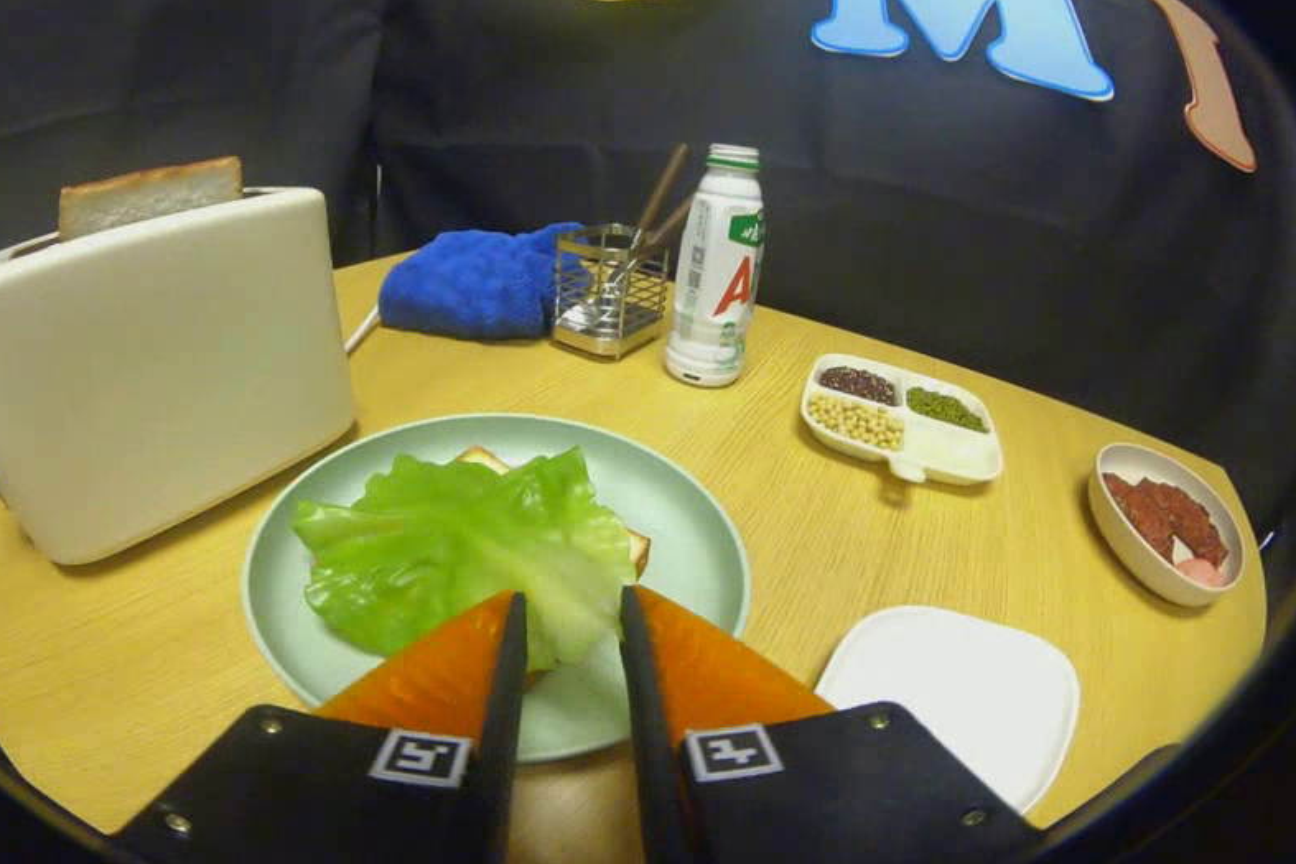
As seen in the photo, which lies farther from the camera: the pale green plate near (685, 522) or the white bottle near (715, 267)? the white bottle
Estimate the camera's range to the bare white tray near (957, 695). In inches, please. 5.6 in
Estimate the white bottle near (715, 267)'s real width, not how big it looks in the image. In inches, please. 2.3 in
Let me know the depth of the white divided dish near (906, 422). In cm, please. 34.1 cm
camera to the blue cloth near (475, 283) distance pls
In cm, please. 47.2 cm
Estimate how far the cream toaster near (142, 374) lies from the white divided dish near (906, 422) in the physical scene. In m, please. 0.464 m
